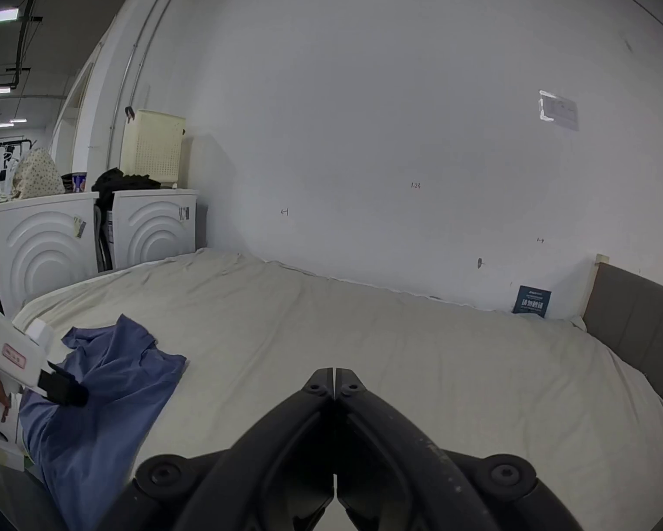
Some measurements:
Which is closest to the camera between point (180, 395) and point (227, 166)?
point (180, 395)
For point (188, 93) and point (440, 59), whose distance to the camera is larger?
point (188, 93)
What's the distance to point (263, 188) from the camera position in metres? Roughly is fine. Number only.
1.3
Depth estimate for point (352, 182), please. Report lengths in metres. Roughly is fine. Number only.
1.1
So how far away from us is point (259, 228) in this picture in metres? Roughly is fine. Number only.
1.4
